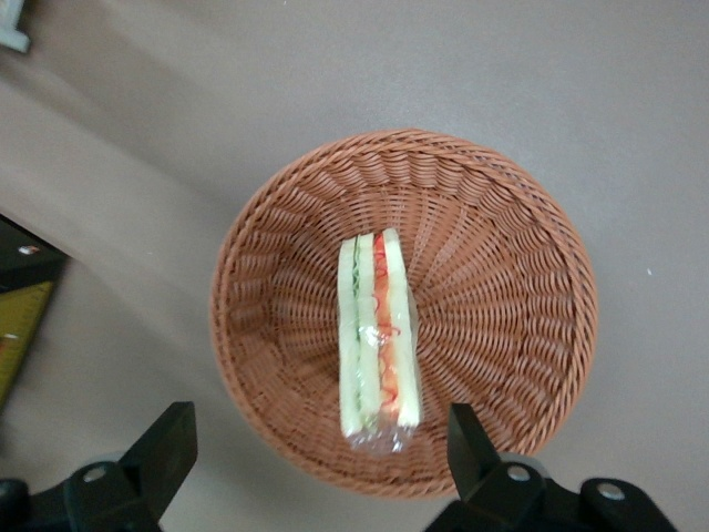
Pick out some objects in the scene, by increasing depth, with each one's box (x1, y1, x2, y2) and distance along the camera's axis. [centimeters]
- wrapped sandwich: [338, 228, 422, 453], 27.1 cm
- brown wicker basket: [212, 130, 597, 498], 35.0 cm
- black and yellow box: [0, 215, 66, 409], 35.5 cm

